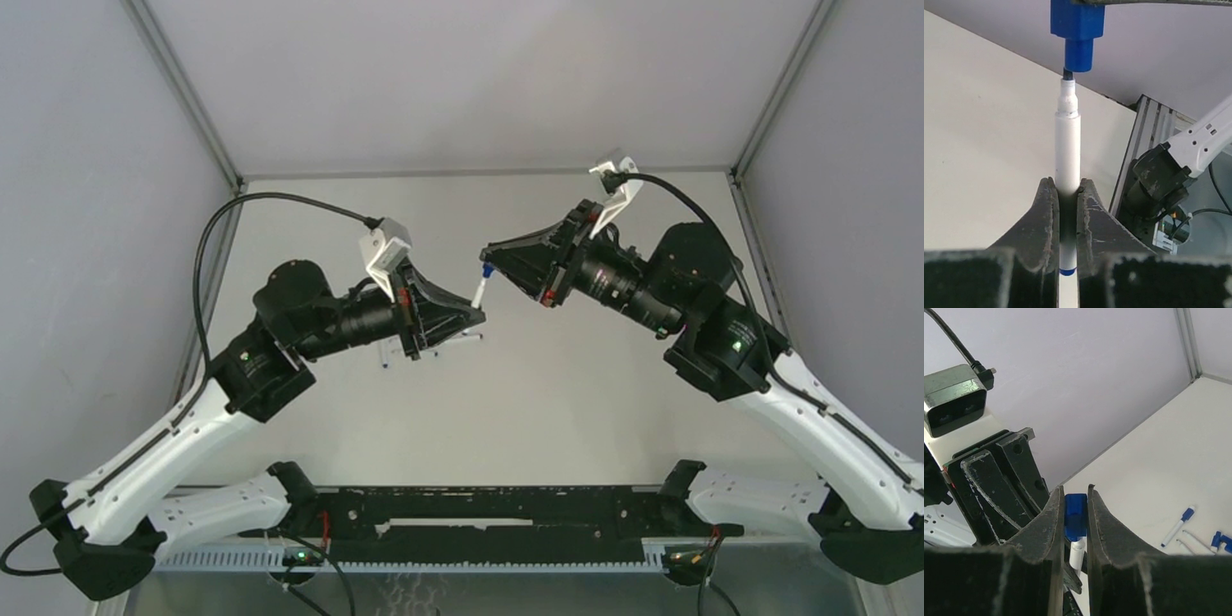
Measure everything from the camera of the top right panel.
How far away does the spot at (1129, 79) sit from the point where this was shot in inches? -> 32.5 inches or so.
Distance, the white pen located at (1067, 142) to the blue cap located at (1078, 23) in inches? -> Looks like 1.6 inches.
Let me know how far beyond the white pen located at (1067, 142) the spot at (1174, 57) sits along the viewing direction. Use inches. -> I'd say 25.2 inches.
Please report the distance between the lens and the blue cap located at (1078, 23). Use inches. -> Approximately 3.9 inches.
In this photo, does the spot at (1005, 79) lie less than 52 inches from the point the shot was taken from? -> yes
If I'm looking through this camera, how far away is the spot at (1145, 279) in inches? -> That's 1.3 inches.
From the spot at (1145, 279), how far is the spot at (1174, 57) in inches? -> That's roughly 31.0 inches.
